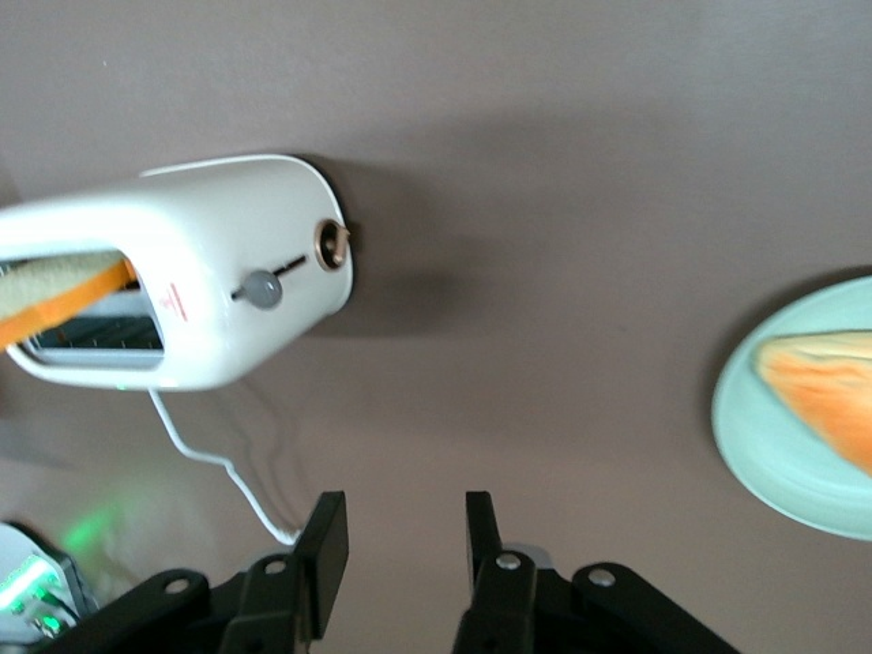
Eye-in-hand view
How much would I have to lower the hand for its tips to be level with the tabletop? The tips are 10.5 in up.
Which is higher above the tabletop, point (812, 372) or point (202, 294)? It's point (202, 294).
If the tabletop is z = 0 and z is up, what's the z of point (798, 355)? It's 1.0 in up.
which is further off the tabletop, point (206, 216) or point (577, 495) Point (206, 216) is higher.
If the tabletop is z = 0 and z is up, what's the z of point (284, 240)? It's 3.5 in up.
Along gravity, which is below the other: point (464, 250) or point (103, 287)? It's point (464, 250).
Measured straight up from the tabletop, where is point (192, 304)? It's 6.3 in up.
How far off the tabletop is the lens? The camera is at 14.7 in.
